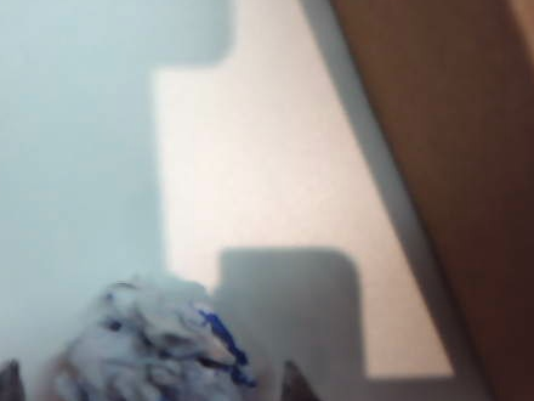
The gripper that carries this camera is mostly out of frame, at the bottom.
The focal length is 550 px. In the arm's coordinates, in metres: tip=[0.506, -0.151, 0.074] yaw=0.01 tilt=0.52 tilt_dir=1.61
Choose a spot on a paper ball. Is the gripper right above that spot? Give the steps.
Paper ball: pixel (159, 362)
Where the gripper would land: (161, 348)
Error right in the picture: about 0.000 m
Error up in the picture: about -0.003 m
Picture right, in the arm's axes = (cos(yaw), sin(yaw)) = (cos(0.01), sin(0.01)) = (1.000, 0.010)
Picture up, in the arm's axes = (-sin(yaw), cos(yaw)) = (-0.010, 1.000)
Move = error right * picture right + error up * picture up = 0.000 * (1.000, 0.010) + (-0.003) * (-0.010, 1.000) = (0.000, -0.003) m
New position = tip + move = (0.506, -0.151) + (0.000, -0.003) = (0.506, -0.154) m
Distance to move = sqrt(0.000^2 + (-0.003)^2) = 0.003 m
Lined up (within 0.02 m)? 0.003 < 0.02, so yes
